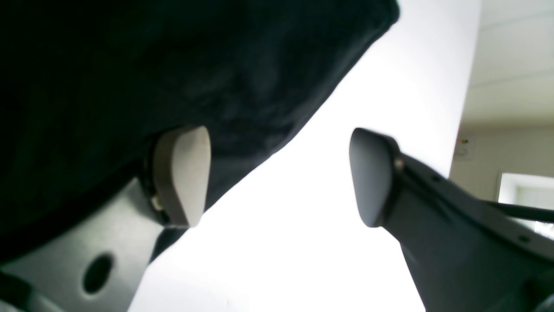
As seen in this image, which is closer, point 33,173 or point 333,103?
point 33,173

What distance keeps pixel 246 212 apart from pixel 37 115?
0.122 m

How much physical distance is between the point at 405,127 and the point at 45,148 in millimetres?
291

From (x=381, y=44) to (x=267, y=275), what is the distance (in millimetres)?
235

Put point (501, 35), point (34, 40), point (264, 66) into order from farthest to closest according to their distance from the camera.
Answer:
1. point (501, 35)
2. point (264, 66)
3. point (34, 40)

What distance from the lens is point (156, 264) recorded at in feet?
0.448

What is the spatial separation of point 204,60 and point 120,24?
45 mm

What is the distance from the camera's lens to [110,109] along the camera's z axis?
0.123 meters

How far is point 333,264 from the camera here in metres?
0.208

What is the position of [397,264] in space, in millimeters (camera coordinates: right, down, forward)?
(130, 117, 255)

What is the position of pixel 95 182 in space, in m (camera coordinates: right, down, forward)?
(-0.093, 0.013, 0.120)

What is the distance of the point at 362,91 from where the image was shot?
223 millimetres

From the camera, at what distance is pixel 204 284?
15.1cm

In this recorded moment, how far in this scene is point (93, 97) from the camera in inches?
4.72

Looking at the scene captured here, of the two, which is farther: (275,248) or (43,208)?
(275,248)

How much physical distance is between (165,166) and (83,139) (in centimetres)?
8.0

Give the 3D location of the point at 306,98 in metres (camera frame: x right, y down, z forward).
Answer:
(0.022, -0.045, 0.185)

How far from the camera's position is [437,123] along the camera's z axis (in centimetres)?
29.4

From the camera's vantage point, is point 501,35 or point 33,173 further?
point 501,35

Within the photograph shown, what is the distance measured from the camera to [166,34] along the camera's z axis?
13.7 cm

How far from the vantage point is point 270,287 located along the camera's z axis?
0.175m

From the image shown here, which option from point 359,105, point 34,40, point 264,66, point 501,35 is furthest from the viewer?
point 501,35
